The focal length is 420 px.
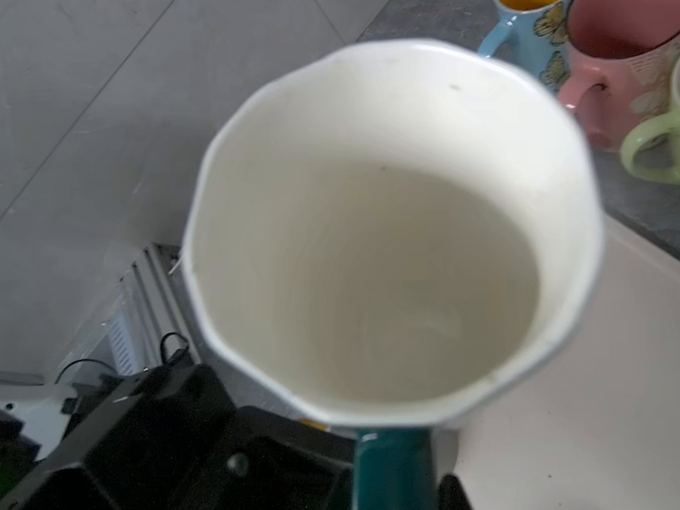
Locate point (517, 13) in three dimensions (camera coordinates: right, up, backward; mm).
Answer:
(144, 183, -318)

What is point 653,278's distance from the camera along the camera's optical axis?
29.5 centimetres

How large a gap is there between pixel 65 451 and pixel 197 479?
37 millimetres

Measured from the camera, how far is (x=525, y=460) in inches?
12.19

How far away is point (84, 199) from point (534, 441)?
63.8 centimetres

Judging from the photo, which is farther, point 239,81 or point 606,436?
point 239,81

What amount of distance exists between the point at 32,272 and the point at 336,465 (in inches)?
26.90

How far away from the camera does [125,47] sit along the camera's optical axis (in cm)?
56.3

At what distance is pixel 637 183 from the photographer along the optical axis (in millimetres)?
326

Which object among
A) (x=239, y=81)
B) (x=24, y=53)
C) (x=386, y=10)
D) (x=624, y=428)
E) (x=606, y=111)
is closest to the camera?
(x=624, y=428)

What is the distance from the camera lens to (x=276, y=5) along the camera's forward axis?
2.021ft

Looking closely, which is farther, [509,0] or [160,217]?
[160,217]

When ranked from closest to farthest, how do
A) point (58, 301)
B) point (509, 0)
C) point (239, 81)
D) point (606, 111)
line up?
point (606, 111) → point (509, 0) → point (239, 81) → point (58, 301)

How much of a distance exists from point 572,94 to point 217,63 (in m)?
0.505

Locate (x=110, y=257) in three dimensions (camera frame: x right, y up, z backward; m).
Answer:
(-0.348, -0.003, -0.709)

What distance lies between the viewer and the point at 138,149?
63.9cm

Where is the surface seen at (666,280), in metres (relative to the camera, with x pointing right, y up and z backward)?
(0.254, -0.019, -0.289)

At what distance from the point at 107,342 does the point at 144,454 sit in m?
0.630

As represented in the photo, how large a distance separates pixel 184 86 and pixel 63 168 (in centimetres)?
18.5

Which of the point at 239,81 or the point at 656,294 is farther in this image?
the point at 239,81

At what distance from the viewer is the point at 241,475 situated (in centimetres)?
14.0

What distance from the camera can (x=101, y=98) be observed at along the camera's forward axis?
583 mm

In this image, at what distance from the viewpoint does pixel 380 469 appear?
8.0 cm
